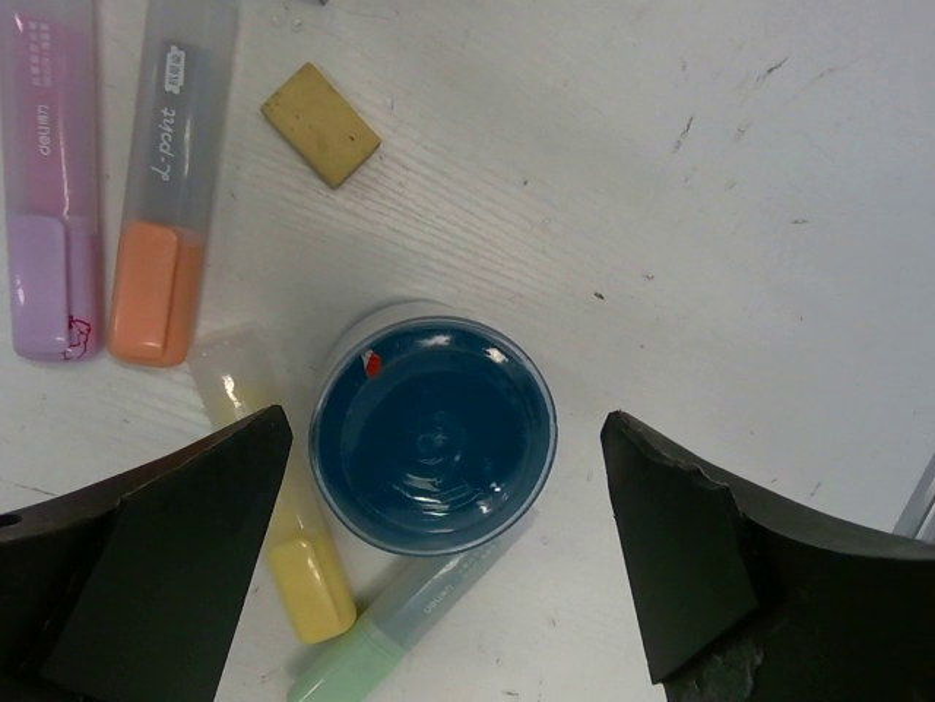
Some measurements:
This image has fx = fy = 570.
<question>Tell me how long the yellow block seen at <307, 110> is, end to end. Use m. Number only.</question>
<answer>0.033</answer>
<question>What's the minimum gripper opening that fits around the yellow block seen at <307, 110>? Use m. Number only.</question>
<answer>0.021</answer>
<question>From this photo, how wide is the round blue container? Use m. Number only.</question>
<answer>0.064</answer>
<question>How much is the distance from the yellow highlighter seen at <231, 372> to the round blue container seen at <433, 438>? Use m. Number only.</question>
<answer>0.091</answer>
